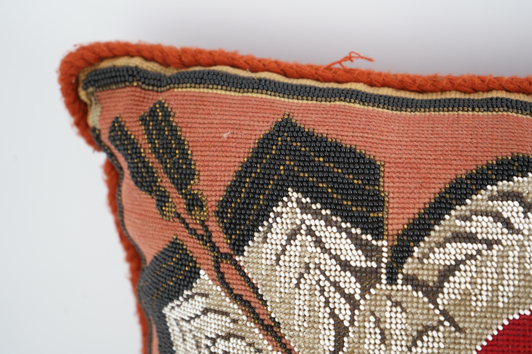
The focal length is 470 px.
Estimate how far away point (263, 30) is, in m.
0.183
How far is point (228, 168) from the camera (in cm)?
14.4
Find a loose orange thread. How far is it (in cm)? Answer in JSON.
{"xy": [349, 59], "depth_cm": 16.6}
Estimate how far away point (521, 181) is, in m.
0.132
